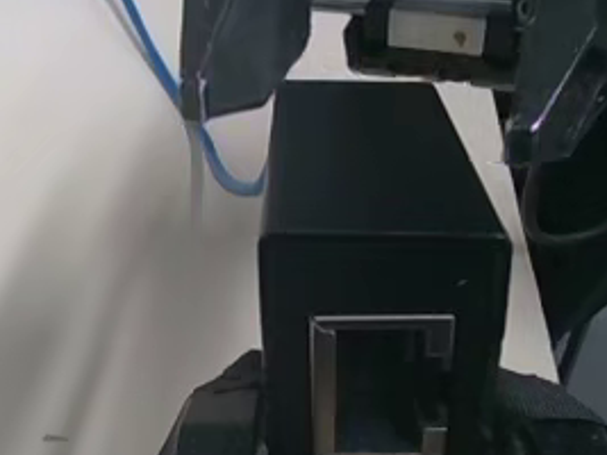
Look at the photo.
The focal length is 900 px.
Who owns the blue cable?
The photo can't show who owns the blue cable.
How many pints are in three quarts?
Six pints
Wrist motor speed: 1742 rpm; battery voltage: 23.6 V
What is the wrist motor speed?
The wrist motor speed is 1742 rpm.
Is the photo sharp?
No, it looks rather soft and a little blurry.
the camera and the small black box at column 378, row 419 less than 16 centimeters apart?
yes
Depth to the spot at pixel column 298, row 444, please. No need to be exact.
about 8 centimeters
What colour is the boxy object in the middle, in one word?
Black
